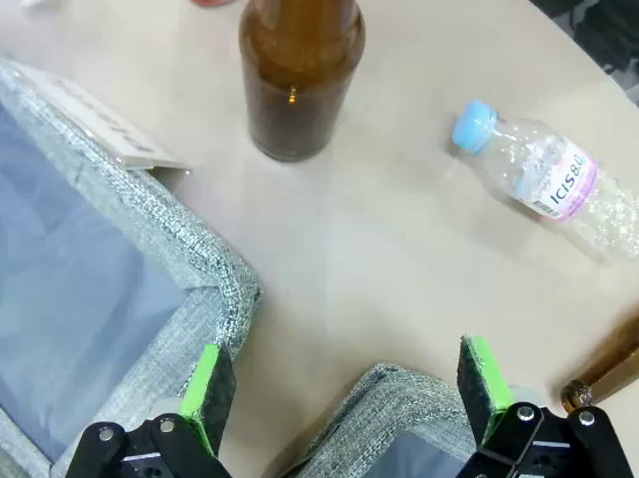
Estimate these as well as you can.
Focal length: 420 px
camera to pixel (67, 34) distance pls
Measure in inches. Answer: 10.4 in
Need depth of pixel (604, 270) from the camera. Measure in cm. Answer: 28.7 cm
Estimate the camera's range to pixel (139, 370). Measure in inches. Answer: 8.7 in
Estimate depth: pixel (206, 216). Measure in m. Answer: 0.258 m
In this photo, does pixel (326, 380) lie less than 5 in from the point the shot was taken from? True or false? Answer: false
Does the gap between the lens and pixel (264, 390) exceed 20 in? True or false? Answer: false
